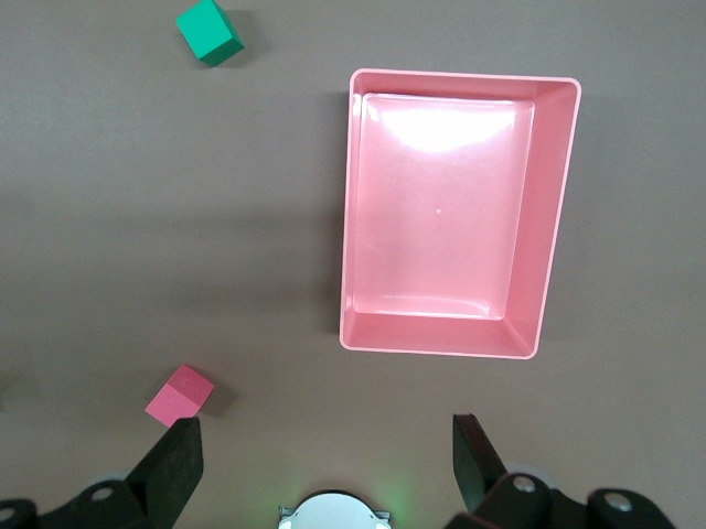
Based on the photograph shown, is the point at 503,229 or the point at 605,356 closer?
the point at 503,229

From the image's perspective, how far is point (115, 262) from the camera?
2.012 ft

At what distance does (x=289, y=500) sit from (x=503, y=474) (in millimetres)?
710

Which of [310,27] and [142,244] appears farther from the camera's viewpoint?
[142,244]

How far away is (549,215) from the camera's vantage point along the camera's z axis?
1.619ft

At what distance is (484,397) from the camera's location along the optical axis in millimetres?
649

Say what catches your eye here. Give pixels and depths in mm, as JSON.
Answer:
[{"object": "pink bin", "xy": [554, 220], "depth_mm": 485}]

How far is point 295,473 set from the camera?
701mm

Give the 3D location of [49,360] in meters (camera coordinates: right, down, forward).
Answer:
(-0.480, 0.148, 0.661)

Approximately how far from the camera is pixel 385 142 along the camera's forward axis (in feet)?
1.814

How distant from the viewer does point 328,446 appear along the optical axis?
68.4cm

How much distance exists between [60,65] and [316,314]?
0.467 metres

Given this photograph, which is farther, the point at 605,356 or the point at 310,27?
the point at 605,356

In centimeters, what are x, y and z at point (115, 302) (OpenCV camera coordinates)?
(-35.7, 5.4, 63.0)

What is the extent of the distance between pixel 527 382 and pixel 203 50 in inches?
24.66

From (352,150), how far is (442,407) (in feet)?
1.351

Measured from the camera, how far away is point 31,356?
0.661 m

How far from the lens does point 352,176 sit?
20.08 inches
